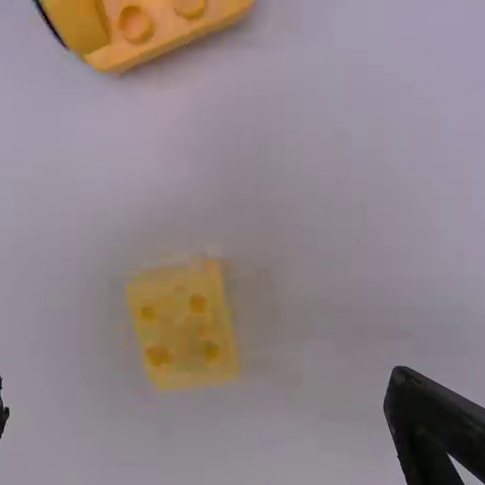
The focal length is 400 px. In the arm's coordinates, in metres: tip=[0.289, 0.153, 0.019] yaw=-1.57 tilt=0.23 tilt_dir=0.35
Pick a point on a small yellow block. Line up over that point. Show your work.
Small yellow block: at (181, 323)
Going straight down, the gripper lands at: (202, 328)
Gap right in the picture ≈ -0.007 m
Gap up in the picture ≈ 0.001 m
Picture right, in the arm's axes = (cos(yaw), sin(yaw)) = (cos(-1.57), sin(-1.57)) = (0.001, -1.000)
Picture up, in the arm's axes = (-sin(yaw), cos(yaw)) = (1.000, 0.001)
Move = gap right * picture right + gap up * picture up = -0.007 * (0.001, -1.000) + 0.001 * (1.000, 0.001) = (0.001, 0.007) m
New position = tip + move = (0.289, 0.153) + (0.001, 0.007) = (0.290, 0.160) m
Distance to move = sqrt(0.001^2 + 0.007^2) = 0.007 m
Lined up already (within 0.02 m)? 0.007 < 0.02, so yes
